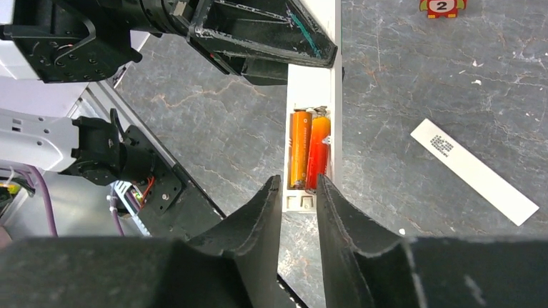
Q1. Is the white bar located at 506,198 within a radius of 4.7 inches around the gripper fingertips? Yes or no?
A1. No

